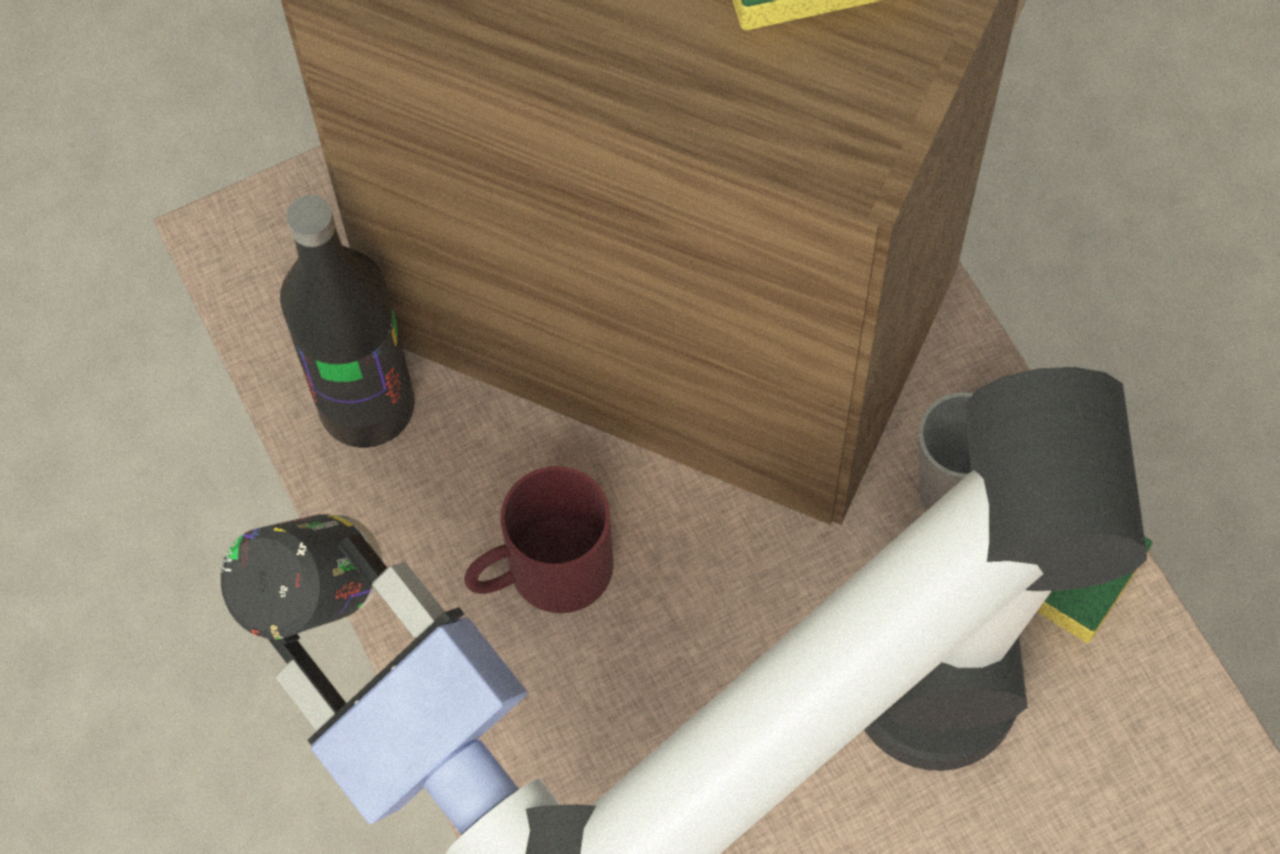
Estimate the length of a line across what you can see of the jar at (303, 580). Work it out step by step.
True size ~ 6.6 cm
Endpoints: (285, 521), (318, 626)
Size in the image = sqrt((318 - 285)**2 + (626 - 521)**2) = 110 px
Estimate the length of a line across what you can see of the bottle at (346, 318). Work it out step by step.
True size ~ 7.4 cm
Endpoints: (291, 337), (390, 304)
Size in the image = sqrt((390 - 291)**2 + (337 - 304)**2) = 104 px
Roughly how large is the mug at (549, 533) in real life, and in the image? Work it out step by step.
True size ~ 11.0 cm
Endpoints: (531, 604), (566, 467)
Size in the image = sqrt((566 - 531)**2 + (604 - 467)**2) = 141 px
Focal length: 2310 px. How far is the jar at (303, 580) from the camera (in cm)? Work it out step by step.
Depth = focal length * true size / size in the image = 2310 * 6.6 / 110 = 138.6 cm
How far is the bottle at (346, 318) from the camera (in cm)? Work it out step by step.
Depth = focal length * true size / size in the image = 2310 * 7.4 / 104 = 164.4 cm
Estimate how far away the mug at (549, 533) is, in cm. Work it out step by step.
Depth = focal length * true size / size in the image = 2310 * 11.0 / 141 = 180.2 cm
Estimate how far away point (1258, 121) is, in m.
2.809
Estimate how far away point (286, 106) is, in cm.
284.2
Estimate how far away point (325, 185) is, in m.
1.883
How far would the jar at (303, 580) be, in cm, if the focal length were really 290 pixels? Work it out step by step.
Depth = focal length * true size / size in the image = 290 * 6.6 / 110 = 17.4 cm
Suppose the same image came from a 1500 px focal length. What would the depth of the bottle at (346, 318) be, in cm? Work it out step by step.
Depth = focal length * true size / size in the image = 1500 * 7.4 / 104 = 106.7 cm
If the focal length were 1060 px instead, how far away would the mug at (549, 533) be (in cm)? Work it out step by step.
Depth = focal length * true size / size in the image = 1060 * 11.0 / 141 = 82.7 cm
